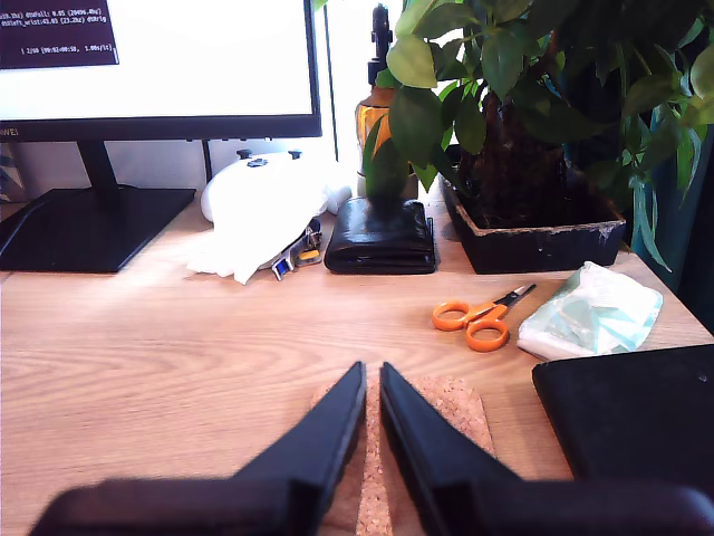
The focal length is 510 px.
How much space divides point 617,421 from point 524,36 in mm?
238

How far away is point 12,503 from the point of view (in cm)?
25.6

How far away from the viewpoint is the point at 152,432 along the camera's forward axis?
0.292 m

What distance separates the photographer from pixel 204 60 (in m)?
0.390

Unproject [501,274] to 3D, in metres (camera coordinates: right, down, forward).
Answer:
(0.114, 0.005, 0.422)

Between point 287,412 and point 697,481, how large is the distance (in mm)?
205

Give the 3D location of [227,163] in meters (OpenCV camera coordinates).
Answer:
(-0.160, -0.122, 0.594)

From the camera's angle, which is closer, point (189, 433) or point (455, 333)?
point (189, 433)

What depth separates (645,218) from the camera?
0.442 meters

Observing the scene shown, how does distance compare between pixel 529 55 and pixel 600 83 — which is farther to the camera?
pixel 600 83

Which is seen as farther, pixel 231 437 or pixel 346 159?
pixel 346 159

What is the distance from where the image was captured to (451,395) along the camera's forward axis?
0.305m

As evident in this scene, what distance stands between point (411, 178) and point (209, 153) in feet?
0.807

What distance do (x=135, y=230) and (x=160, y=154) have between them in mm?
128

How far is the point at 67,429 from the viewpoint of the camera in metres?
0.297

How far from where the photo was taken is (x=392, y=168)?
484 mm

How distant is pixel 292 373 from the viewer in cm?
32.8

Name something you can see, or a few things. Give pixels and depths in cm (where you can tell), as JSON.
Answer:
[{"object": "black wallet", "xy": [382, 237], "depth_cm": 43.6}, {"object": "cork mat", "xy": [446, 408]}]
